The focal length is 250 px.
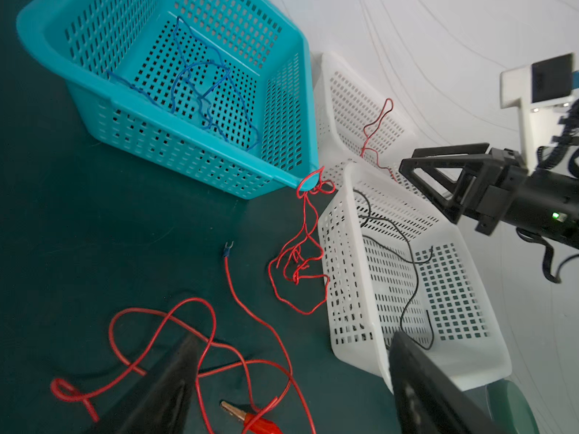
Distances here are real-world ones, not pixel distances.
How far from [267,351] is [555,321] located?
731mm

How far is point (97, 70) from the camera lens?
24.8 cm

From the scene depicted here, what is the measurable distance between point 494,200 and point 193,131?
0.275m

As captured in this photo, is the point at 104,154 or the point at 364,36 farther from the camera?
the point at 364,36

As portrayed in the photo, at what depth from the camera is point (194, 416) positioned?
8.51 inches

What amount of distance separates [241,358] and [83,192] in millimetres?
214

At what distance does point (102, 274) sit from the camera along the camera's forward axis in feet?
0.712

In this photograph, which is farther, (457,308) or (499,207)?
(457,308)

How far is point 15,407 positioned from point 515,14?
79.2 cm

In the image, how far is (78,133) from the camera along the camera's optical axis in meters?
0.250

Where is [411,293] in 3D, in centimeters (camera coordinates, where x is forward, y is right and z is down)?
(48.9, 24.1, 14.1)

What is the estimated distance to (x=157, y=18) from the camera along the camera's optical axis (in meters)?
0.378

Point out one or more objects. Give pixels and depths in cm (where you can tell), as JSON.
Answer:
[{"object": "mat", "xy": [59, 226], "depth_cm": 21.2}, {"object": "white baskets", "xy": [355, 321], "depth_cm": 28.6}, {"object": "teal basket", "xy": [173, 149], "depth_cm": 24.7}, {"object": "red cables", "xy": [192, 299]}, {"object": "blue cables", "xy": [207, 64]}]

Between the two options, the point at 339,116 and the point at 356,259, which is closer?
the point at 356,259

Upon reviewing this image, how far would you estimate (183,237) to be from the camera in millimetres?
273

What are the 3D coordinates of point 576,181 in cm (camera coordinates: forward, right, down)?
(22.0, 26.1, -3.0)

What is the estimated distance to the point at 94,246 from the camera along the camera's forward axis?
22.1 cm

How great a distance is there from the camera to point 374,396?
34.0 centimetres
